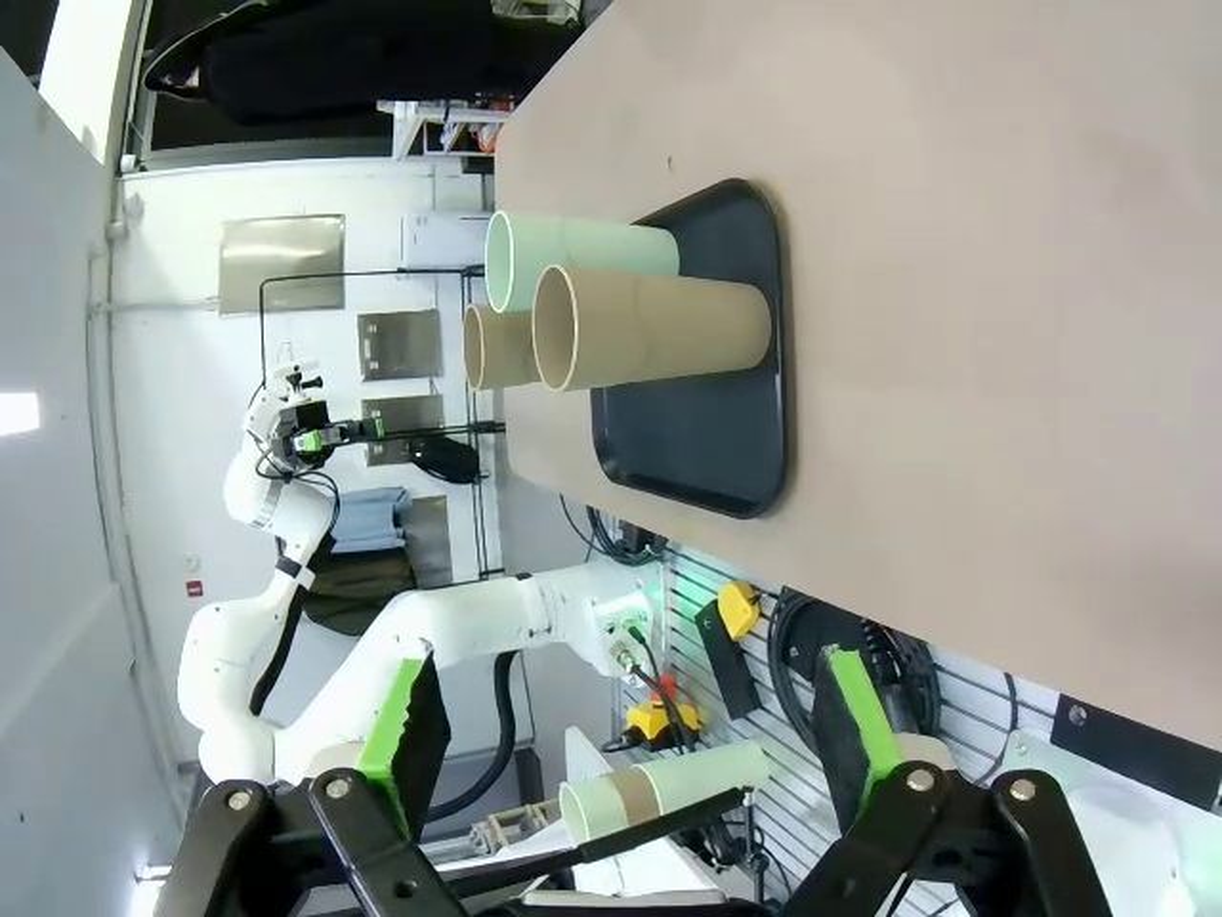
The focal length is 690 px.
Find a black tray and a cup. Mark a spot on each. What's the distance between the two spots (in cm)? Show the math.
Black tray: pixel (701, 440), depth ≈ 59.7 cm
Cup: pixel (524, 243), depth ≈ 52.2 cm
Offset across the image ≈ 21.2 cm
Depth offset = 59.7 − 52.2 = 7.5 cm
Distance = √(offset across the image² + depth offset²) = √(21.2² + 7.5²) = 22.5 cm
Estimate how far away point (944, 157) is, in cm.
32.9
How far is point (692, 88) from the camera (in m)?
0.55
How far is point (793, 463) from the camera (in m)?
0.49
